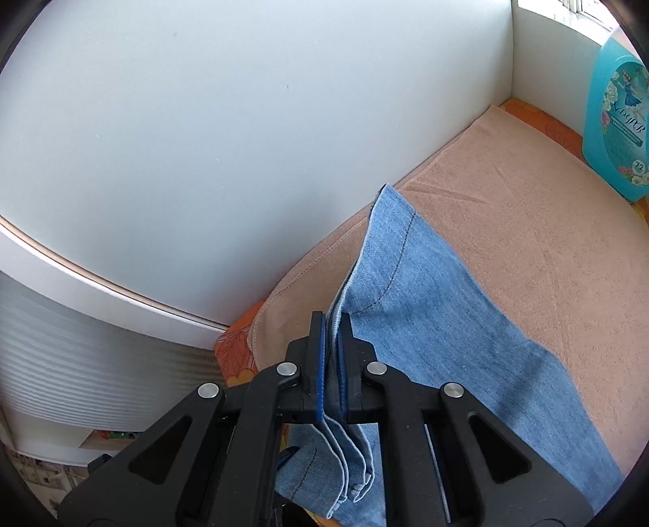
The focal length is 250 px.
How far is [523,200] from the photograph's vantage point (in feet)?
0.744

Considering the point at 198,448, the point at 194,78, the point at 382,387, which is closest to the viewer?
the point at 198,448

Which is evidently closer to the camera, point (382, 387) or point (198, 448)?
point (198, 448)

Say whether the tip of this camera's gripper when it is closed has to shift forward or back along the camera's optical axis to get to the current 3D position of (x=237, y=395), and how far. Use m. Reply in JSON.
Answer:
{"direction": "back", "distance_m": 0.063}

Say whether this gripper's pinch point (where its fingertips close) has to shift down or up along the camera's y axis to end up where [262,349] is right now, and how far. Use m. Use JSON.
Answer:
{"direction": "down", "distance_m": 0.064}

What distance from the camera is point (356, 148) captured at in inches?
8.12

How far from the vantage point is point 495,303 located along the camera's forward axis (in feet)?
0.644

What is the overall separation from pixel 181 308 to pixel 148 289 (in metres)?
0.044

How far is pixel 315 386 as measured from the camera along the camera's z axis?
0.237ft

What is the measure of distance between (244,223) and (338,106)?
11.9 cm

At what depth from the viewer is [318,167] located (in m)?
0.198

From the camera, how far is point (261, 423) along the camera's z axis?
0.053 m

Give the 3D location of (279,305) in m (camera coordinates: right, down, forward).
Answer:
(-0.051, 0.052, 0.270)

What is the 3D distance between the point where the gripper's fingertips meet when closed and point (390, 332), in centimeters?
5.7

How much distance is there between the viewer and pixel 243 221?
0.628ft

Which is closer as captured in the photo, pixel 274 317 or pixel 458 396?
pixel 458 396

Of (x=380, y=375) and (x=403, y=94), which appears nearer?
(x=380, y=375)

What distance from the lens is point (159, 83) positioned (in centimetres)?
8.8

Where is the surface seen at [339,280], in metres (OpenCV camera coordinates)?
(0.015, 0.024, 0.262)

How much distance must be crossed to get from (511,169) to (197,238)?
367mm

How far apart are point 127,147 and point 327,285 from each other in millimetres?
222

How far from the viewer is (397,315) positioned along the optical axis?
16.5 cm

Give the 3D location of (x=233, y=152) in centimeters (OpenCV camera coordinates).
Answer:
(-6.1, -7.0, 14.8)

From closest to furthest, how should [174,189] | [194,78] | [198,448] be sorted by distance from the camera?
1. [198,448]
2. [194,78]
3. [174,189]

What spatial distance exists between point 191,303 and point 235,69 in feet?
0.653

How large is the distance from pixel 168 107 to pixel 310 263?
212mm

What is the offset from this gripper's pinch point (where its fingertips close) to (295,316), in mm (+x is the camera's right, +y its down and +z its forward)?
(-32, 26, 129)
